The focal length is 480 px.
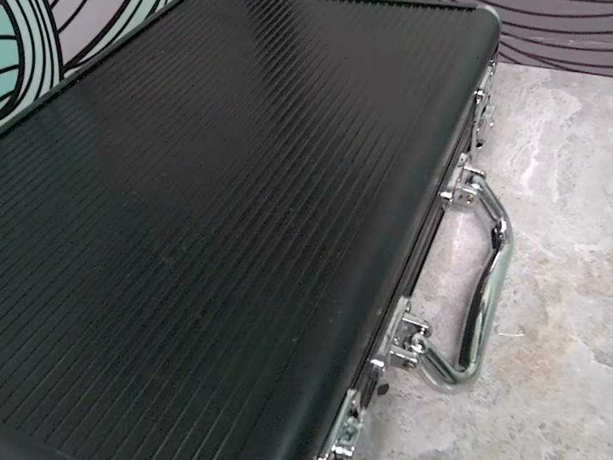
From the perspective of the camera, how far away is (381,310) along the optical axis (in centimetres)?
15.8

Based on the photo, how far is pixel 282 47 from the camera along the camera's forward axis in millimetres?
281

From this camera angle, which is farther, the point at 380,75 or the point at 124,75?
the point at 124,75

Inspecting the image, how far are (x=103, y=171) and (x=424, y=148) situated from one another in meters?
0.136

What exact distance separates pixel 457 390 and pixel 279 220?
9.5 cm

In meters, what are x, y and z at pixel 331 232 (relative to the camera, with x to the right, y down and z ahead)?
(0.010, 0.002, 0.173)

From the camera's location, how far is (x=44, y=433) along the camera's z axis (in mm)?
130

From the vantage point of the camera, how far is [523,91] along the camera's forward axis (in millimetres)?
342

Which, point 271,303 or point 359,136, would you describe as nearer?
point 271,303

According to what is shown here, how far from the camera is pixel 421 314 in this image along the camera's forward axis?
21.5 cm

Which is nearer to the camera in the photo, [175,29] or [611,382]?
[611,382]

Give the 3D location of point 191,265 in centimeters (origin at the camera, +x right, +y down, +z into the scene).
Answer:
(-3.8, 1.2, 16.9)

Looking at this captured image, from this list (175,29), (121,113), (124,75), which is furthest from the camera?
(175,29)

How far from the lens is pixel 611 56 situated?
0.360 metres

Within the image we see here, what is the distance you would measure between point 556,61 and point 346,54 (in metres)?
0.212

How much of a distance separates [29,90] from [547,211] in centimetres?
28.9

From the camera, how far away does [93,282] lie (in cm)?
16.8

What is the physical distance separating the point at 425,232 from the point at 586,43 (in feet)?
0.862

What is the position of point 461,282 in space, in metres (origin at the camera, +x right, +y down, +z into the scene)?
(0.075, 0.024, 0.225)

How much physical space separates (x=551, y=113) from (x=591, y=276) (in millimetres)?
138

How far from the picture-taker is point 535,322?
20.5cm

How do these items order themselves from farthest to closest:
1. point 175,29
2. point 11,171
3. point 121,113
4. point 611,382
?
point 175,29, point 121,113, point 11,171, point 611,382

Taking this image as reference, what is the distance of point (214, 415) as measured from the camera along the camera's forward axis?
12.8 cm
